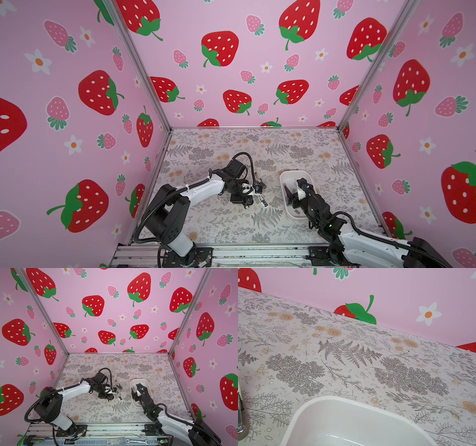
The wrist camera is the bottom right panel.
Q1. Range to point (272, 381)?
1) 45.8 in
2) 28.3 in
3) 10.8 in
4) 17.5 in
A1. 3) 10.8 in

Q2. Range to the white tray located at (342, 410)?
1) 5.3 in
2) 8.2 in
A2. 2) 8.2 in

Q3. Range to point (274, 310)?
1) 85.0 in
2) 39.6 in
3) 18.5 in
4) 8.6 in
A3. 3) 18.5 in

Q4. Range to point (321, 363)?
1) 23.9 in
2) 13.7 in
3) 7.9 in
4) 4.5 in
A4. 2) 13.7 in

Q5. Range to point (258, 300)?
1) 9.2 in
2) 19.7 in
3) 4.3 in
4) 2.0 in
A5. 2) 19.7 in

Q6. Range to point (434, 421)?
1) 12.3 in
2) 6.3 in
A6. 1) 12.3 in

